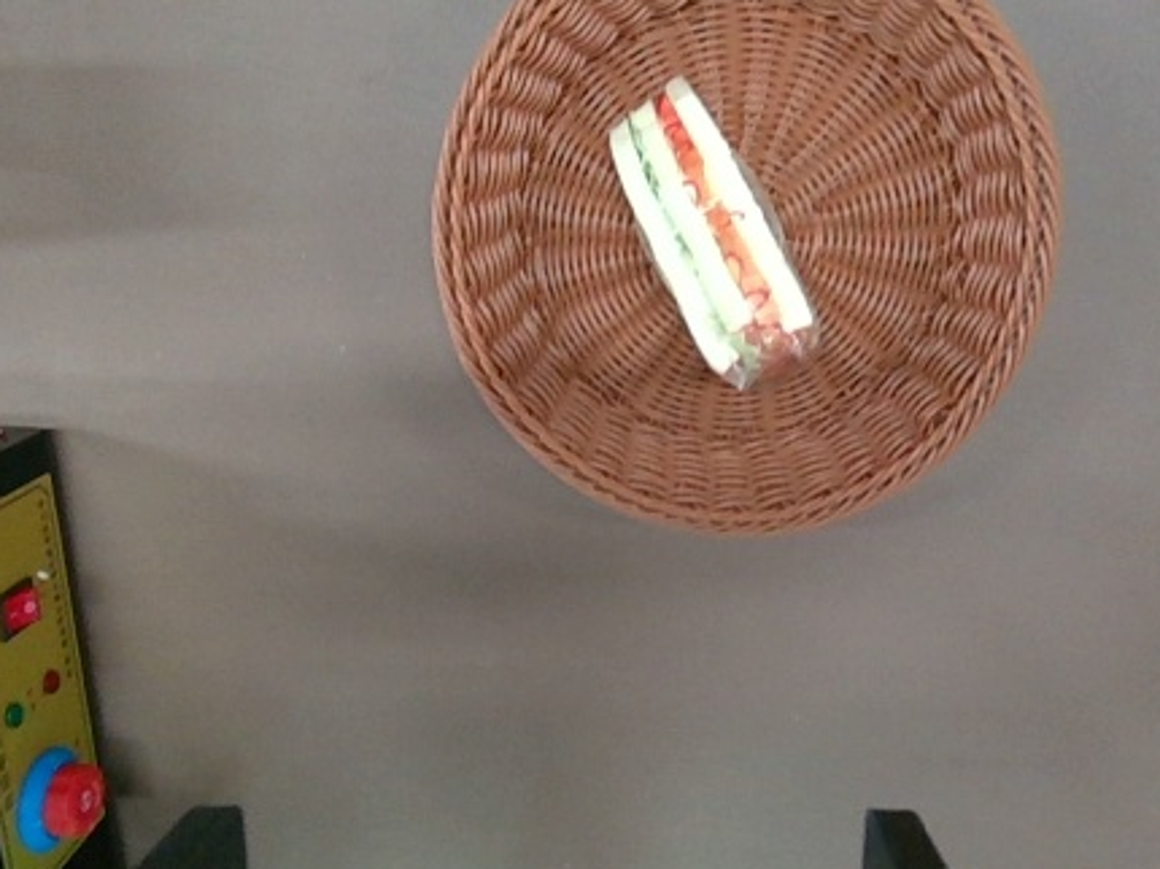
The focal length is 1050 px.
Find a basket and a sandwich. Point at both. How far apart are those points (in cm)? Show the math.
Basket: pixel (905, 314), depth ~ 54.1 cm
Sandwich: pixel (710, 233), depth ~ 45.5 cm
Difference across the image ~ 10.8 cm
Depth difference = 54.1 - 45.5 = 8.6 cm
Straight-line distance = sqrt(difference across the image**2 + depth difference**2) = sqrt(10.8**2 + 8.6**2) = 13.8 cm
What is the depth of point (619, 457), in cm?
54.9
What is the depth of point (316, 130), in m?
0.535
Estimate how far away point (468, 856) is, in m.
0.680
